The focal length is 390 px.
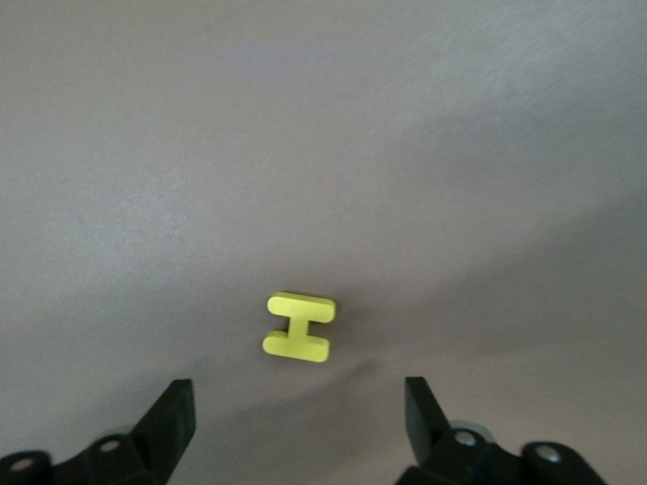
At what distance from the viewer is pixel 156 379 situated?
8.14 inches

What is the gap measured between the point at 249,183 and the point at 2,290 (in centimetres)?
14.7

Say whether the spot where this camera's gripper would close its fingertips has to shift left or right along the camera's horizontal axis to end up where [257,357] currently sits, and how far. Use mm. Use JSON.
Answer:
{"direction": "left", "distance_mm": 24}

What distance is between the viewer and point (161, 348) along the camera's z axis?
204 millimetres

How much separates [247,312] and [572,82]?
184 millimetres

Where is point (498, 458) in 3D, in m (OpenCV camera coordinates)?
(0.047, 0.058, 0.104)

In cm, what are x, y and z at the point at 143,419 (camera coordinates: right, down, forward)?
(-5.6, 5.4, 11.9)

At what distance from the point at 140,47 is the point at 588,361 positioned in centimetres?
26.2

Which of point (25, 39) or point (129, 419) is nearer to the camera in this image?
point (25, 39)

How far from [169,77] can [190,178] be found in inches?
1.88

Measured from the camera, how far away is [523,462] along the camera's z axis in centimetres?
9.9

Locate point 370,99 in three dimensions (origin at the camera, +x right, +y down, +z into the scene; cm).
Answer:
(2.0, -6.6, 17.7)

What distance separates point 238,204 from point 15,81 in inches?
4.88

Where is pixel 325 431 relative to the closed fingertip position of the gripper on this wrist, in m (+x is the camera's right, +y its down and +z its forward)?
(0.011, 0.039, 0.040)

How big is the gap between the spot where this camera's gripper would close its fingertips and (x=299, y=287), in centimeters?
4.8

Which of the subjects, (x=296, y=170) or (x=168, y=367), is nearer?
(x=296, y=170)

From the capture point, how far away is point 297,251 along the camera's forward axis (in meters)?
0.19

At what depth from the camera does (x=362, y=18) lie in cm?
17.3

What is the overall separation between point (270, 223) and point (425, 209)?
0.241ft

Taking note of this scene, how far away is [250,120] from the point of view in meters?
0.18

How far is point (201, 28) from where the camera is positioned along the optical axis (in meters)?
0.18

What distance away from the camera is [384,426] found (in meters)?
0.20

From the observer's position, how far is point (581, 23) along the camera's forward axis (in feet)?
0.55

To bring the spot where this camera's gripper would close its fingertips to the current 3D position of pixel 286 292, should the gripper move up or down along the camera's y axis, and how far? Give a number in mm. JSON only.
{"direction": "up", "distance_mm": 36}

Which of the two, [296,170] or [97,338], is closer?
[296,170]
